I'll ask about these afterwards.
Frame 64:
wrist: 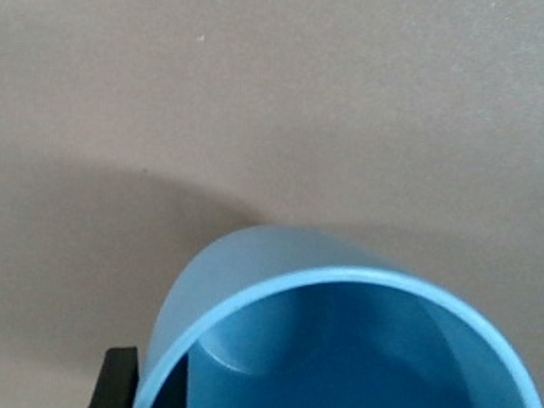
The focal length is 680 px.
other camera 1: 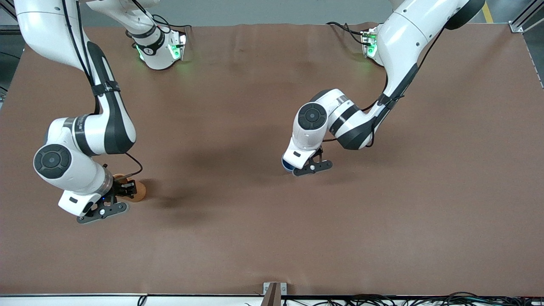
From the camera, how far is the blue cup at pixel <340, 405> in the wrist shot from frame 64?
21.5 centimeters
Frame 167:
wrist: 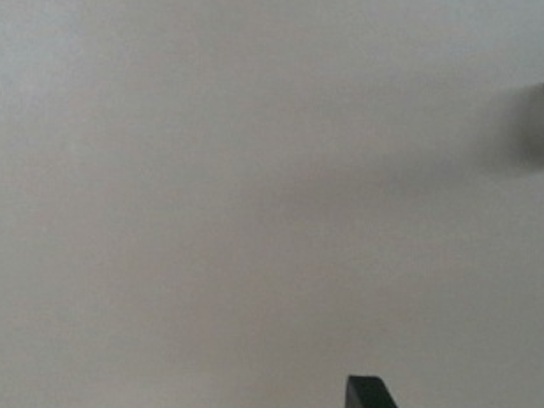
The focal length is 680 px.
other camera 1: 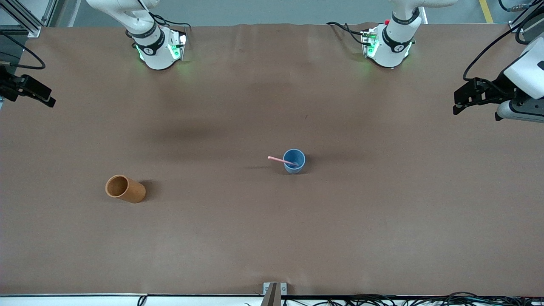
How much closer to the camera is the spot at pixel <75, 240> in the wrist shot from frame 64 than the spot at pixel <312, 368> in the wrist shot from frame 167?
44.8 centimeters
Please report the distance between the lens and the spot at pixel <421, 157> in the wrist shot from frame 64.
23.8 centimeters
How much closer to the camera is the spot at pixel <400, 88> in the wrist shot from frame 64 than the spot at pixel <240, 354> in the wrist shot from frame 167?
43.8 centimeters
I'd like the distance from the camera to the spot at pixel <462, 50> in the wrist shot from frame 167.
63.3 centimeters
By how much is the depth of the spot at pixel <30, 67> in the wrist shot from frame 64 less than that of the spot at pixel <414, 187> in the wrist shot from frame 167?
43.7 centimeters
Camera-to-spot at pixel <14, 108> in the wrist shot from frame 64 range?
22.1 centimeters
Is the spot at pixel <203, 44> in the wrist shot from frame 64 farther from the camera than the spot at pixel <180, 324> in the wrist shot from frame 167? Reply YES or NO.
NO
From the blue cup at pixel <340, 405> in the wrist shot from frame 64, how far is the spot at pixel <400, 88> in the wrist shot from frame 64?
10.3 centimeters
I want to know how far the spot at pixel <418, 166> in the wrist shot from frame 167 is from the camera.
65.2 centimeters
